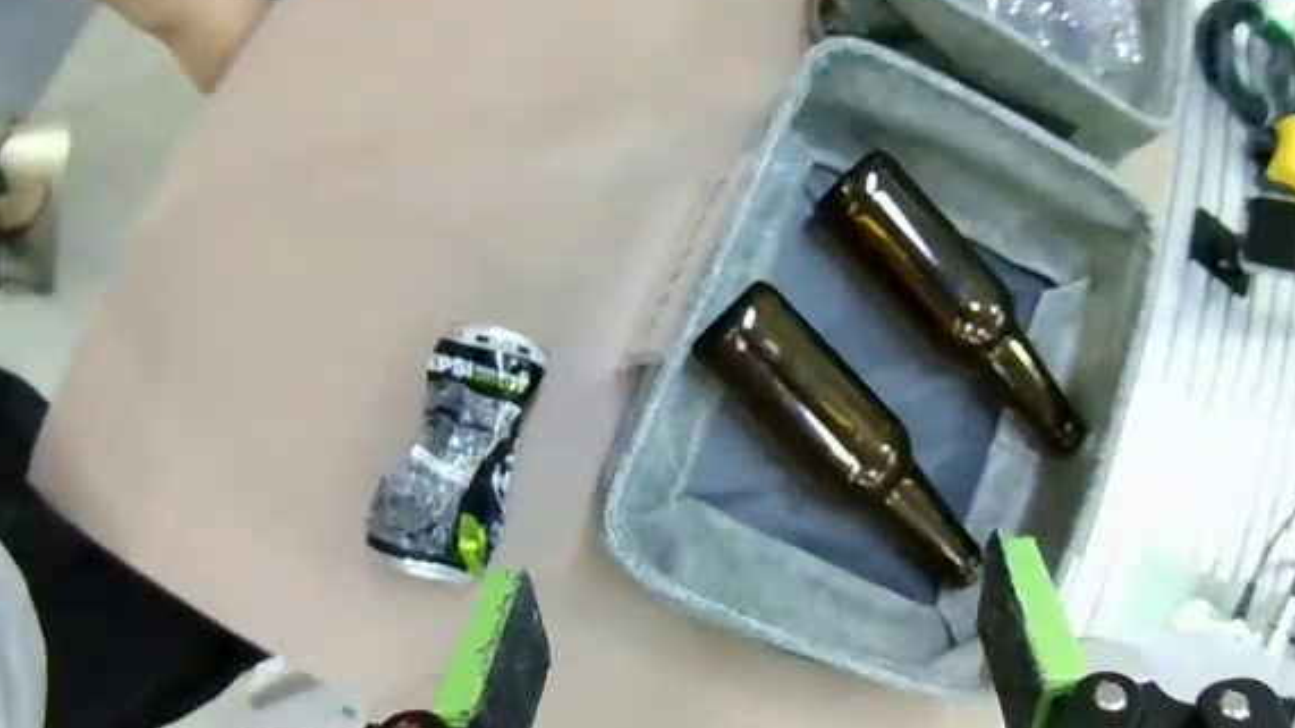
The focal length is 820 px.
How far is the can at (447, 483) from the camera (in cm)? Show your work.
Actual size ≈ 12.4 cm
Opposite edges: (418, 574), (500, 326)
Size in the image = √((500 − 418)² + (574 − 326)²) = 261 px
Distance from the camera = focal length × actual size / size in the image = 820 × 12.4 / 261 = 39.0 cm
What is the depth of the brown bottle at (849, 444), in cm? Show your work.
Actual size ≈ 4.6 cm
Opposite edges: (822, 472), (886, 408)
Size in the image = √((886 − 822)² + (472 − 408)²) = 91 px
Distance from the camera = focal length × actual size / size in the image = 820 × 4.6 / 91 = 41.5 cm
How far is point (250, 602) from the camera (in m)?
0.413
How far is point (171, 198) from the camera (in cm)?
45.1
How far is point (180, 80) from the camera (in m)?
1.489
